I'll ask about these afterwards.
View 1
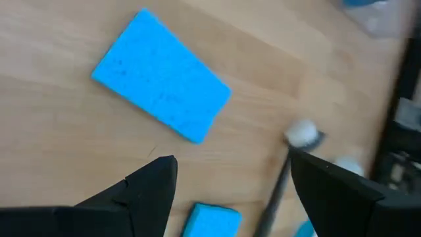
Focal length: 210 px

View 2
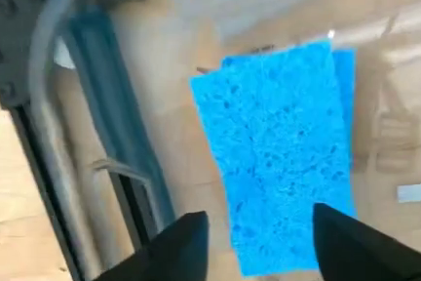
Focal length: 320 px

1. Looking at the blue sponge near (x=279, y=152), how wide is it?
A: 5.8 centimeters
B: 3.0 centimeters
A
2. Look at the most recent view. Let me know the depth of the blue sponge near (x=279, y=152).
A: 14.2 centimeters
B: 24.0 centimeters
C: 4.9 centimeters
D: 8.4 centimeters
A
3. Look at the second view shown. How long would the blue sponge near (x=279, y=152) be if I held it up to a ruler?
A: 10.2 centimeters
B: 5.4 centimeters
A
